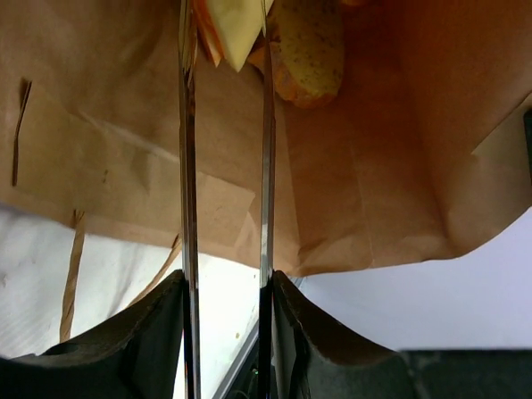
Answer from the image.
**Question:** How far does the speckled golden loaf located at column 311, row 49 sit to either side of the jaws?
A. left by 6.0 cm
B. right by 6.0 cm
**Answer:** B

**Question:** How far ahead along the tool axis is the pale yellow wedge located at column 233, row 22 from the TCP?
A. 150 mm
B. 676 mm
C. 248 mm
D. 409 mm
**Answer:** A

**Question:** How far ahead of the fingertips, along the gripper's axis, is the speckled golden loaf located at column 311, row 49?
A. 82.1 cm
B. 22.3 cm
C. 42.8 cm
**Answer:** B

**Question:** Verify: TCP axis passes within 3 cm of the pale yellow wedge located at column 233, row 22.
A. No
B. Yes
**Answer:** A

